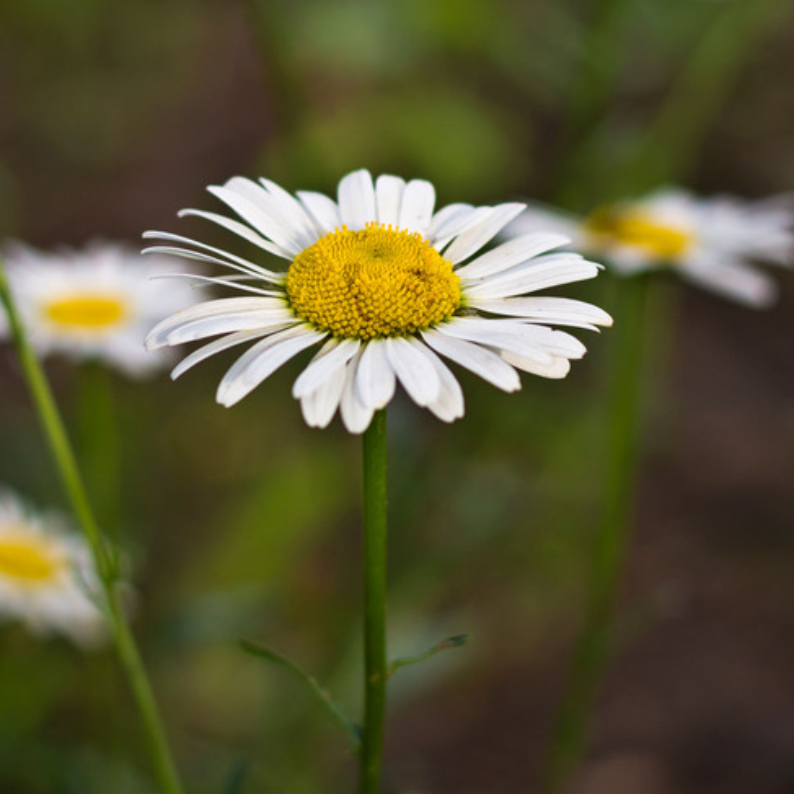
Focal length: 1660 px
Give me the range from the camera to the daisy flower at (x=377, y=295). 7 inches or so.
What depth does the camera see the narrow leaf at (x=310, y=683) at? Depth: 7 inches.
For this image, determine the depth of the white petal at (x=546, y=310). Estimated at 7 inches.
